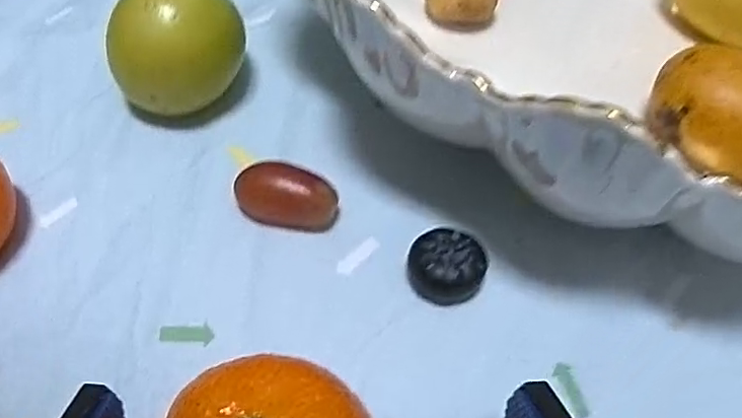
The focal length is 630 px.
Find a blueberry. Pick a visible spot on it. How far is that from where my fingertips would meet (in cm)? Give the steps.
Where the fingertips would meet: at (317, 394), depth ~ 12.9 cm
Blueberry: at (447, 266), depth ~ 16.3 cm
Forward = object depth - fingertip depth = 16.3 - 12.9 = 3.4 cm
Right of the fingertips ~ 3.5 cm
Down from the fingertips ~ -2.5 cm
Distance = sqrt(forward**2 + right**2 + down**2) = sqrt(3.4**2 + 3.5**2 + (-2.5)**2) = 5.5 cm
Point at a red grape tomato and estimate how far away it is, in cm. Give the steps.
Pixel: (285, 195)
Edge pixels: (234, 187), (339, 204)
Apparent size = sqrt((339 - 234)**2 + (204 - 187)**2) = 106 px
Real size ~ 3.1 cm
Distance = focal length * real size / apparent size = 630 * 3.1 / 106 = 18.4 cm
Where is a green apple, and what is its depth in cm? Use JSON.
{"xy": [175, 45], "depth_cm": 18.8}
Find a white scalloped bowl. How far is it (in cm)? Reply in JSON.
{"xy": [609, 175], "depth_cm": 12.0}
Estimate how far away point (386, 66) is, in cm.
14.8
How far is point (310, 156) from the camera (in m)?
0.202
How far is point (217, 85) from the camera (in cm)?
20.1
